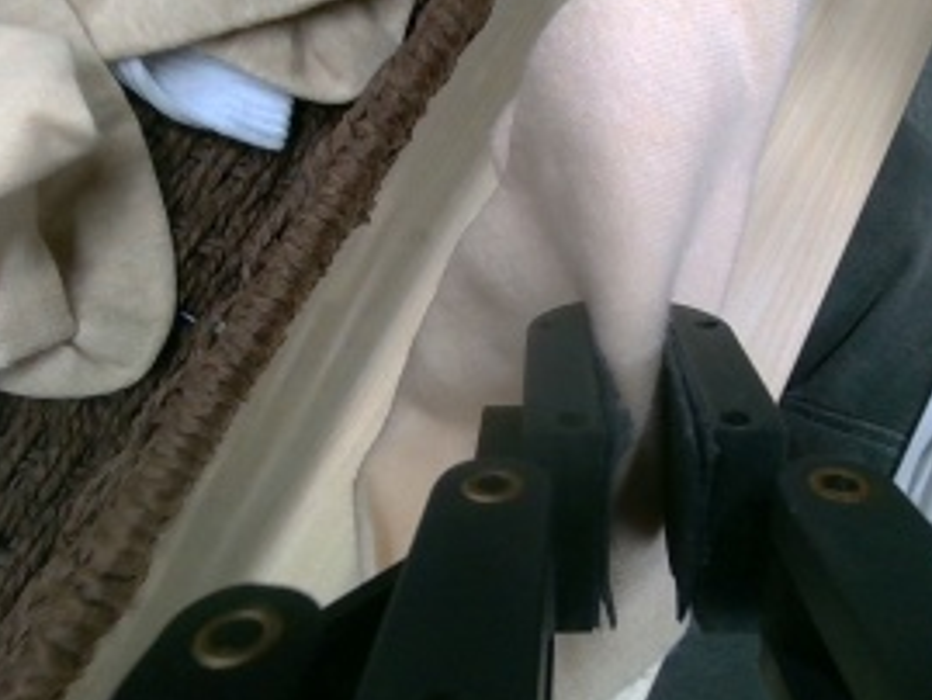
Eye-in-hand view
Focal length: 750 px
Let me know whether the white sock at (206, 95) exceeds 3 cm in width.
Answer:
No
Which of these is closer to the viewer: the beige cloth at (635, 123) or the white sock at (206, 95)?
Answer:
The beige cloth
